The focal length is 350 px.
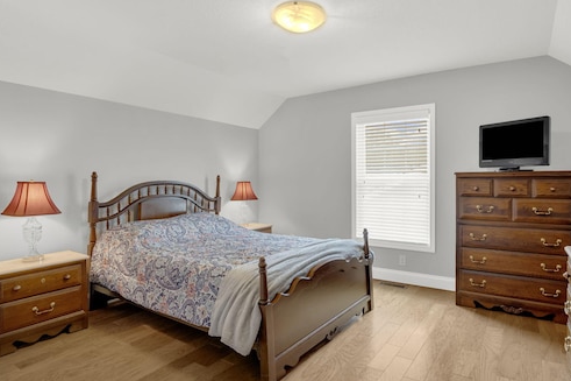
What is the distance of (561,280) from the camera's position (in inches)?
116

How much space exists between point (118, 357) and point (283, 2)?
2889 mm

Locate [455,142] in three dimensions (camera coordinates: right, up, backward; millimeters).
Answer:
(1963, 545, -3969)

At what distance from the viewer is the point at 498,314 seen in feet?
10.7

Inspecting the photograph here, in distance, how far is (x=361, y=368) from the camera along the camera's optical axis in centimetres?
242

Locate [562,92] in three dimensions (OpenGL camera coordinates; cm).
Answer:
(275, 97, -336)

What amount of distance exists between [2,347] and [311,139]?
156 inches

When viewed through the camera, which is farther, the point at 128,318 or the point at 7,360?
the point at 128,318

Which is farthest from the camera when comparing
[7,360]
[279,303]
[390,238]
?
[390,238]

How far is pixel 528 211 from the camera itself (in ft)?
10.2

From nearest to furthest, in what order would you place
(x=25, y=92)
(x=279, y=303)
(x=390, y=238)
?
(x=279, y=303)
(x=25, y=92)
(x=390, y=238)

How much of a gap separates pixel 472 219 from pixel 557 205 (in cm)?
71

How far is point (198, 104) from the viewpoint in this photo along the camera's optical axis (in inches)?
185

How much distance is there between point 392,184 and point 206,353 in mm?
2947

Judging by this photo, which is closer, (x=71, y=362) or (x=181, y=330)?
(x=71, y=362)

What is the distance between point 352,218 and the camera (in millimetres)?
4751

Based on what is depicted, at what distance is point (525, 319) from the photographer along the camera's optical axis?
310 centimetres

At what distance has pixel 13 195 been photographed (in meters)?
3.32

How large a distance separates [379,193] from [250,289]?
2.76 metres

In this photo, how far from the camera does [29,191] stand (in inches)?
120

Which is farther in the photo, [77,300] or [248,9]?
[77,300]

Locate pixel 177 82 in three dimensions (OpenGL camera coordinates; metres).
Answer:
(-1.23, 1.24, -4.21)

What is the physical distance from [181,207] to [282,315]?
2.58 metres
